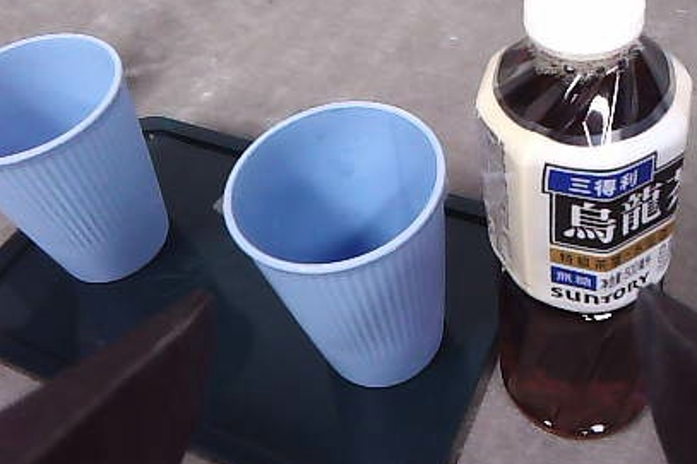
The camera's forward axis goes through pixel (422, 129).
Input: Relative to the camera, what is the 3D location of the dark tea bottle? Give three values in cm along the axes x right, y down, z forward.
Output: (4.2, -0.7, 20.2)
Input: Relative to the gripper's fingertips, what are the x, y and z of the blue cup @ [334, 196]? Camera axes x right, y down, z forward; units cm.
Output: (-4.0, 0.0, 21.6)
